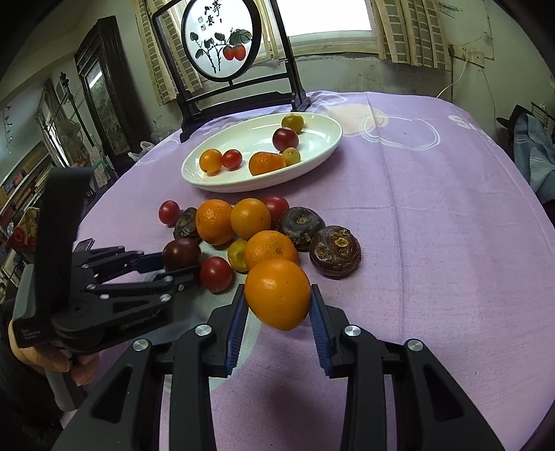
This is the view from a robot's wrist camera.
Operator: So to get the small yellow fruit at pixel (236, 252) to the white plate at pixel (249, 136), are we moving it closer to the camera or farther from the camera?
Robot: Farther
Operator: Quick one: the orange fruit at pixel (276, 285) wider than 6 cm? Write 1 for yes and 0 for no.
Robot: 0
Operator: Starting from the small yellow fruit at pixel (236, 252), which way in the image do you go to reach the white plate at pixel (249, 136): up or down?
Robot: Up
Operator: Against the orange fruit at pixel (276, 285), is the white plate at pixel (249, 136) down or up in the picture?
Robot: Up
Operator: Which way does the orange fruit at pixel (276, 285) need to move relative to the camera to reach the white plate at pixel (249, 136), farther or closer?
Robot: Farther
Operator: if the fingers only open to 6 cm, is the red tomato at pixel (216, 273) too wide for them? Write 1 for yes and 0 for no.
Robot: 0
